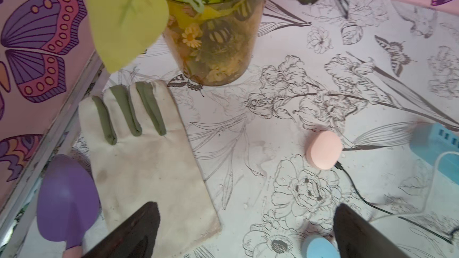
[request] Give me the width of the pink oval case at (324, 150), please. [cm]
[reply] 4.9
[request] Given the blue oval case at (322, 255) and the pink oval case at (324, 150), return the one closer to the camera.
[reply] blue oval case
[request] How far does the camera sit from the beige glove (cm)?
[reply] 26.0
